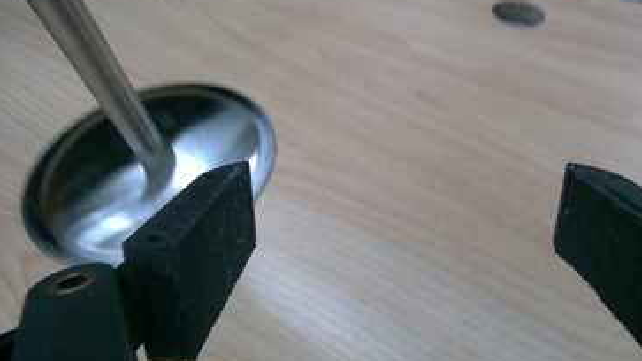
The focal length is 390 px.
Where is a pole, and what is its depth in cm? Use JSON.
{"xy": [82, 52], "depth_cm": 17.7}
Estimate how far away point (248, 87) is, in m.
0.291
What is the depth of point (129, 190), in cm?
22.9
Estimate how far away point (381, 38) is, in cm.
33.5
